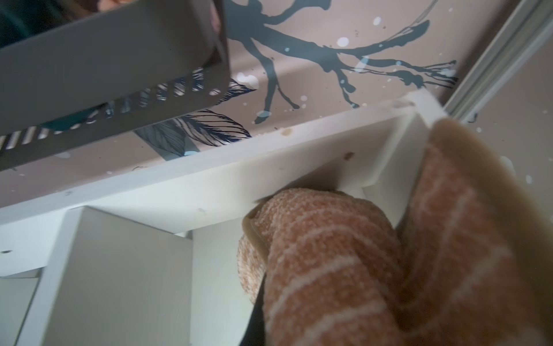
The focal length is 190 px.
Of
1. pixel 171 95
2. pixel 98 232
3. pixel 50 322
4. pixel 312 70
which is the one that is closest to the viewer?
pixel 50 322

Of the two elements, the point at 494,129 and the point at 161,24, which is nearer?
the point at 161,24

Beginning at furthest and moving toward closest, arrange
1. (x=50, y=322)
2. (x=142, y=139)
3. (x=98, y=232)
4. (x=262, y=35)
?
(x=142, y=139) > (x=262, y=35) > (x=98, y=232) > (x=50, y=322)

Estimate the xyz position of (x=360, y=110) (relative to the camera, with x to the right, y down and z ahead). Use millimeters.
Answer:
(39, -26, 89)

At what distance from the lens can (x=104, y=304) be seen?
0.337 feet

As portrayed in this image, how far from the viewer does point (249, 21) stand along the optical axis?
26.6 centimetres

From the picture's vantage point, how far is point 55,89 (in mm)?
107

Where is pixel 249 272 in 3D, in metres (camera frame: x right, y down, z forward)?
(-0.014, 0.050, 0.104)

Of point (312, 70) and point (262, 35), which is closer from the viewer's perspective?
point (262, 35)

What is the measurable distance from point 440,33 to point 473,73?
0.353 ft

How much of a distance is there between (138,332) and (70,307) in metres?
0.047

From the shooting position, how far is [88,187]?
0.354 feet

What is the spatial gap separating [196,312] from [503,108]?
1.839ft

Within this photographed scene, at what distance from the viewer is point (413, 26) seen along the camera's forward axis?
309 millimetres

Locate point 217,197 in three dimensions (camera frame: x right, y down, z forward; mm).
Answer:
(-38, 15, 122)

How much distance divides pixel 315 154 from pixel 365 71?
348 millimetres

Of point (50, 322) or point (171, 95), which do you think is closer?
point (50, 322)

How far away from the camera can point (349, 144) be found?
95mm

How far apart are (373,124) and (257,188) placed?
2.76 inches

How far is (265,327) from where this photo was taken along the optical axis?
60 millimetres

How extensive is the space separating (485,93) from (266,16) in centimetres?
42.9

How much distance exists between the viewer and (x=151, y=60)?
104 millimetres

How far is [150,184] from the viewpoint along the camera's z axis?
100 millimetres
